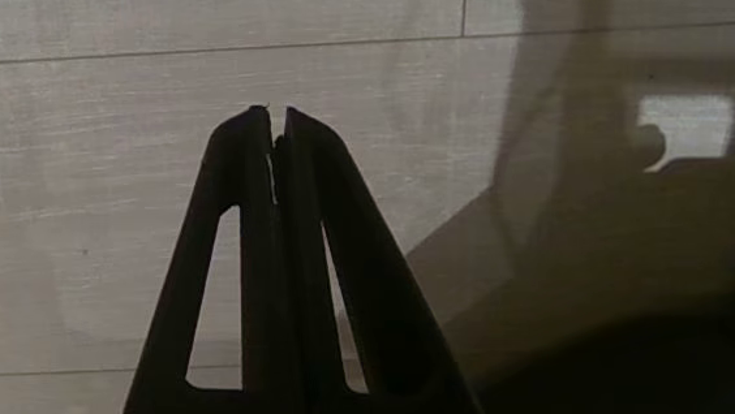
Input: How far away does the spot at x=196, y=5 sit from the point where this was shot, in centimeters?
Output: I'd say 41.2 cm.
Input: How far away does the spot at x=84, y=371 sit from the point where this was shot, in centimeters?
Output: I'd say 49.5 cm.
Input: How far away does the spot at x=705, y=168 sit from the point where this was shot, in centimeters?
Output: I'd say 50.1 cm.
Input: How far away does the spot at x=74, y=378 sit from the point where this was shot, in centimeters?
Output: I'd say 49.7 cm.
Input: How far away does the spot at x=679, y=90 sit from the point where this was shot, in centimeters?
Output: I'd say 47.7 cm.
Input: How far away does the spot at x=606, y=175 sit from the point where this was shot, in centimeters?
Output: I'd say 49.3 cm.
